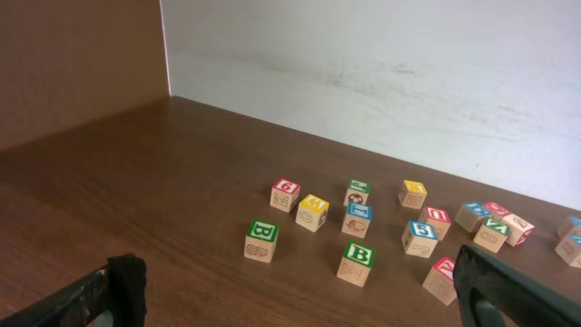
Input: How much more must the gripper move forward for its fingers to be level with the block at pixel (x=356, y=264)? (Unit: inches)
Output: 6.0 inches
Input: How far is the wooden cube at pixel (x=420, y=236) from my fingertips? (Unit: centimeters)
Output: 30.2 centimeters
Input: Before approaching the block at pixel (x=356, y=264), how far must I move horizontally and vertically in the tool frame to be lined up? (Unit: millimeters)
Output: Right 66 millimeters, down 151 millimeters
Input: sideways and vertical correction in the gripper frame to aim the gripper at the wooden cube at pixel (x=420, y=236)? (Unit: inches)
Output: Right 6.1 inches, down 6.3 inches
